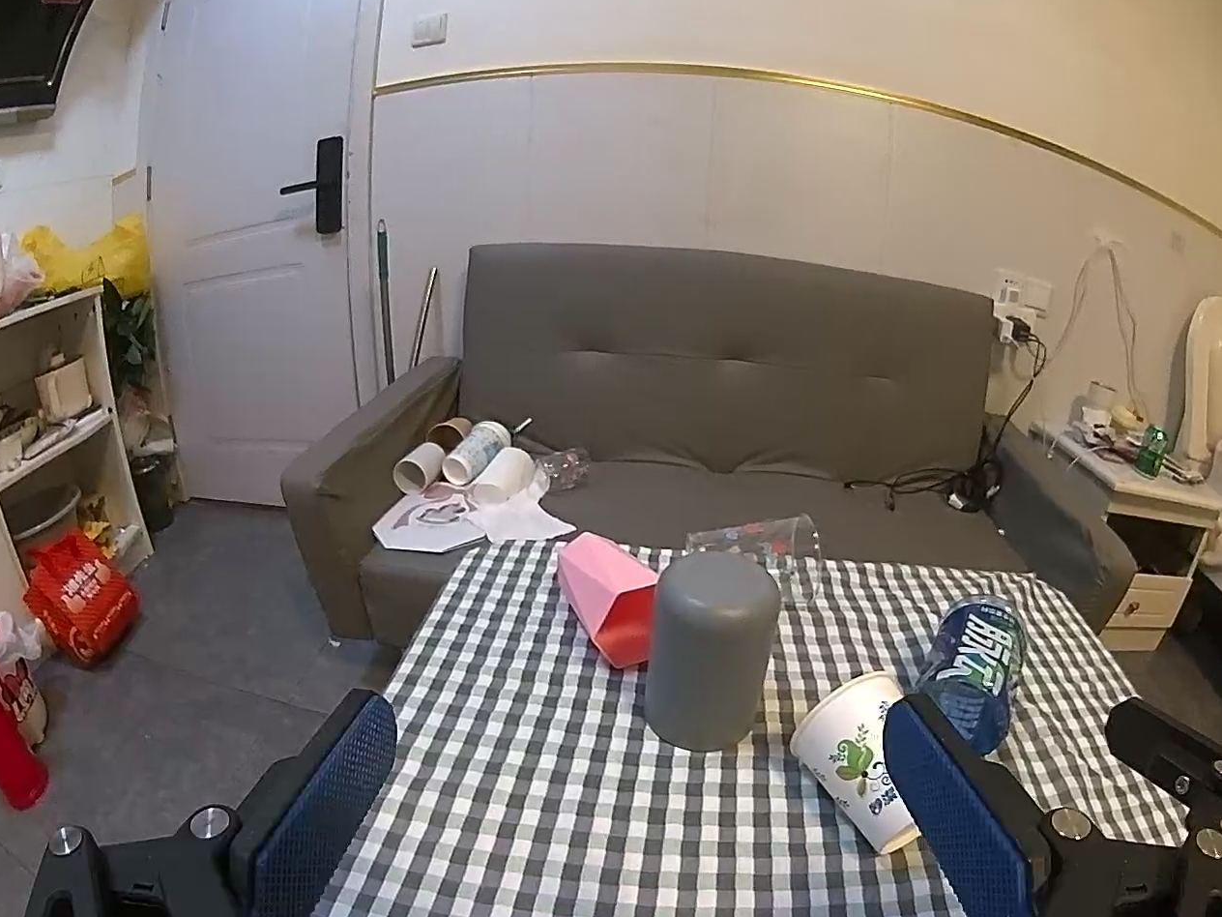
the grey cup seen at (710,650), width
Report lengths in centimetres. Format: JSON
Answer: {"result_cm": 6.5}
What's the distance from my viewpoint to the grey sofa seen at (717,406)? Report lengths in centimetres. Format: JSON
Answer: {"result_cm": 119.2}
Out of the pink cup seen at (607,595) and the grey cup seen at (710,650), which is closer in? Format: JSON
Answer: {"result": "grey cup"}
